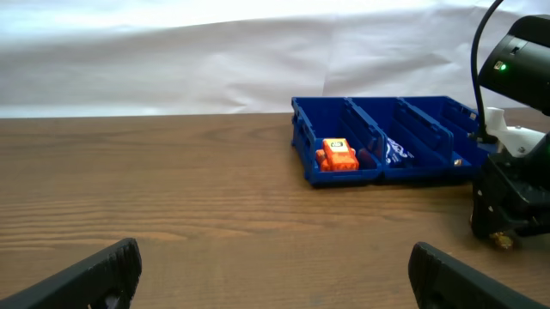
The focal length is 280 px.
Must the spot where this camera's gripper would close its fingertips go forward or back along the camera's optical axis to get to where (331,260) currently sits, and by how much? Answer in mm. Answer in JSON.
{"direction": "forward", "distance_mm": 198}

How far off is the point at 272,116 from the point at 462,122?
35.2cm

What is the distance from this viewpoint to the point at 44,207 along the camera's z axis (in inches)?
13.80

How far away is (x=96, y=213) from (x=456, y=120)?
57.4cm

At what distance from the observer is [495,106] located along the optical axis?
0.695m

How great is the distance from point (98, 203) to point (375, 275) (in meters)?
0.343

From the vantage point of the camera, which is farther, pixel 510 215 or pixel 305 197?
pixel 305 197

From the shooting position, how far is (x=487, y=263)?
0.297 metres

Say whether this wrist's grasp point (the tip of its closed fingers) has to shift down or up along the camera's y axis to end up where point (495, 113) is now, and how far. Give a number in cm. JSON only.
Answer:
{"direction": "up", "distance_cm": 8.3}

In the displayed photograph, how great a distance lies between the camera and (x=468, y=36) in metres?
0.586

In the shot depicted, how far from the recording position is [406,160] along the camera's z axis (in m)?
0.428

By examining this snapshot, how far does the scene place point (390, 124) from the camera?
513 millimetres

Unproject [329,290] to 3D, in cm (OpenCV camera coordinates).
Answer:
(5.8, 13.0, 26.5)

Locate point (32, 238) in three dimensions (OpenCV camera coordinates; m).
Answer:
(-0.265, 0.093, 0.309)

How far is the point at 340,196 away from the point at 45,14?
1.935 feet

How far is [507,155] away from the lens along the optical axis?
0.950 feet

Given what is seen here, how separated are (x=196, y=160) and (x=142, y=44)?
261mm

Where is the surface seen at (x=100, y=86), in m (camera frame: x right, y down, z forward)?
(-0.341, -0.140, 0.558)

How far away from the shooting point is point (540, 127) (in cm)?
60.0

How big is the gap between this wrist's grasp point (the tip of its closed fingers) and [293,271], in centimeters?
20.5

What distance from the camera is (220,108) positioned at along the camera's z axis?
0.607 meters

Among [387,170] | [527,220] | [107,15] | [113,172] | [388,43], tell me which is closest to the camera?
[527,220]

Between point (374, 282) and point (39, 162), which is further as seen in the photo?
point (39, 162)

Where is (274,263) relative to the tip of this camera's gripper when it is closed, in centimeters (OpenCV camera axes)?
(0.6, 7.7, 19.3)

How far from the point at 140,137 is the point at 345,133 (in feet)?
1.214

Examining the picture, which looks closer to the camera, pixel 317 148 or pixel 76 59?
pixel 317 148

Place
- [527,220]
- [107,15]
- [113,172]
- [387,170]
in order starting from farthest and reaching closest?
[107,15], [113,172], [387,170], [527,220]
